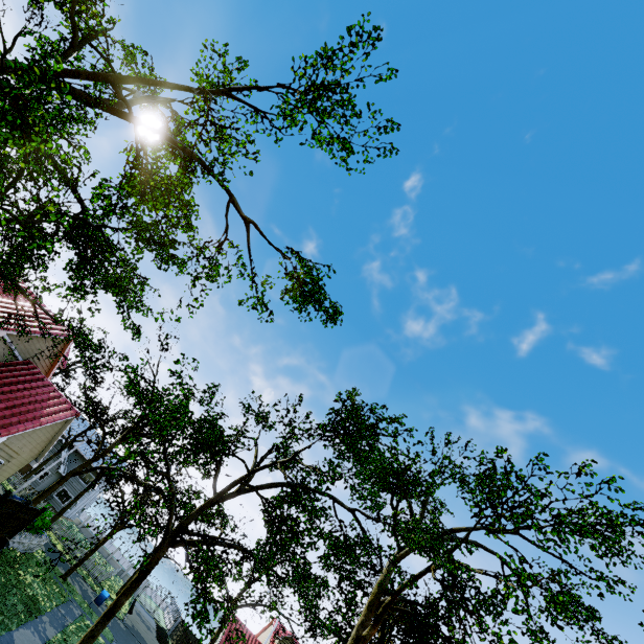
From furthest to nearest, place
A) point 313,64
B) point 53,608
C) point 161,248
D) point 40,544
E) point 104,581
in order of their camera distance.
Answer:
point 104,581, point 40,544, point 53,608, point 313,64, point 161,248

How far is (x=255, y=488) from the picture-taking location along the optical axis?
14.4 metres

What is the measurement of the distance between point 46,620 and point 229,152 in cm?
2416

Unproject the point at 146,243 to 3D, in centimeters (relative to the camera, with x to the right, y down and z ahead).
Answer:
(-660, -297, 1240)

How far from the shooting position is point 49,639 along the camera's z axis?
50.5 ft

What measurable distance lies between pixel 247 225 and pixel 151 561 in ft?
56.0

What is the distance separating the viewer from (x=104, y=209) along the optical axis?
17.3 m

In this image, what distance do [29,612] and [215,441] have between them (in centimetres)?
1196

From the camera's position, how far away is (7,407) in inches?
732

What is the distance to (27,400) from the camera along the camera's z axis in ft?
64.9

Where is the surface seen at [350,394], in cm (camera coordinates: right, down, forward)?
(96, 251, 1169)

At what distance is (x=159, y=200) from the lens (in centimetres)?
1744

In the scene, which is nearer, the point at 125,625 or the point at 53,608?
the point at 53,608

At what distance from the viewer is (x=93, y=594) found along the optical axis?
2982cm

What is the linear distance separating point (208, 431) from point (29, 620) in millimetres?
11879

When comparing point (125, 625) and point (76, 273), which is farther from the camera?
point (125, 625)

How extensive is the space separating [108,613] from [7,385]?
609 inches

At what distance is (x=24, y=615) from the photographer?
14903 mm

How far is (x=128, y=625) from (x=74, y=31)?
152 feet

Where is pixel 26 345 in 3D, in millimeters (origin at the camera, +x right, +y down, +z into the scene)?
(-19214, 1495, 21405)

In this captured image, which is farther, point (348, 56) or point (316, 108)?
point (316, 108)

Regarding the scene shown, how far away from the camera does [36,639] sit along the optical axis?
14.3 metres

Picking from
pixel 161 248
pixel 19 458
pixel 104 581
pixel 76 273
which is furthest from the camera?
pixel 104 581
